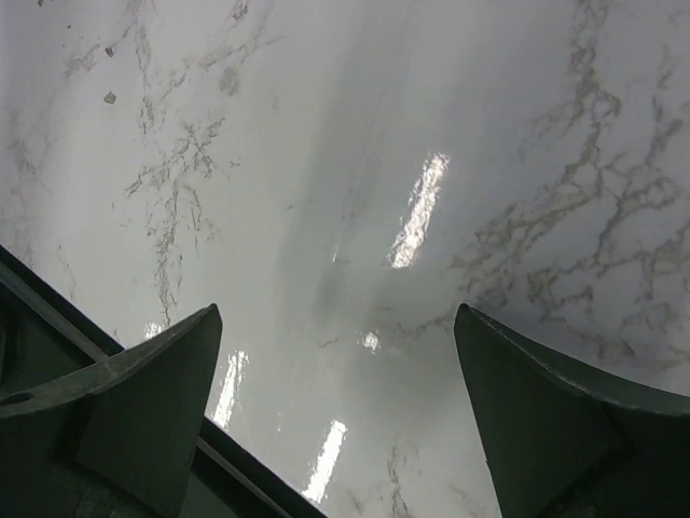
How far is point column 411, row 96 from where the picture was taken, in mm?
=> Looking through the camera, point column 411, row 96 is about 155 millimeters away.
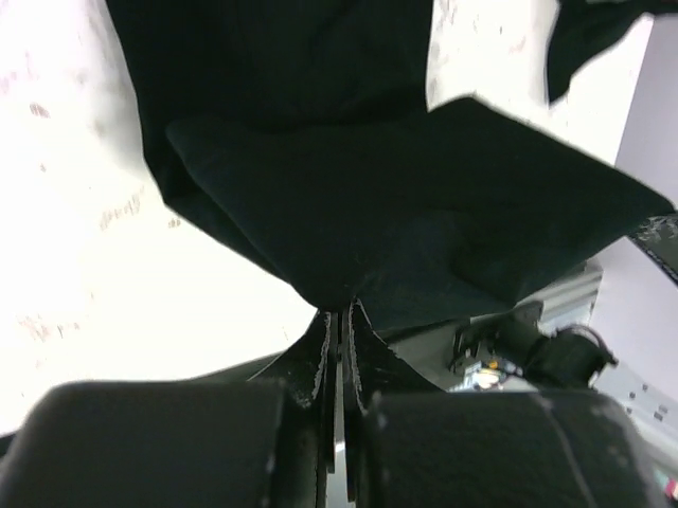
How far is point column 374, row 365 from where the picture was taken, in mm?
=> Looking through the camera, point column 374, row 365 is about 86 millimeters away.
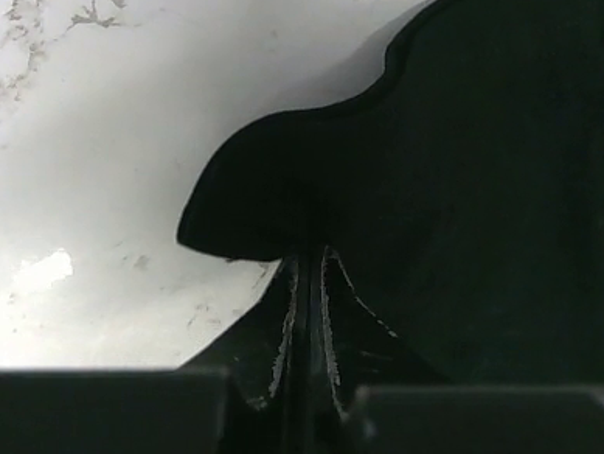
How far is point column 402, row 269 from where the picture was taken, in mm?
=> Looking through the camera, point column 402, row 269 is about 166 millimeters away.
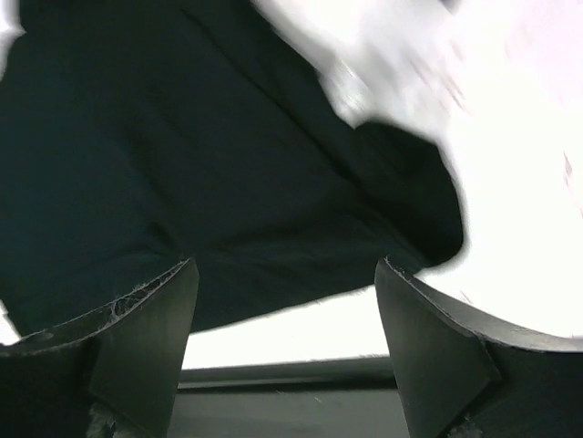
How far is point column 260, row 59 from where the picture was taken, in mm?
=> Looking through the camera, point column 260, row 59 is about 281 millimeters away.
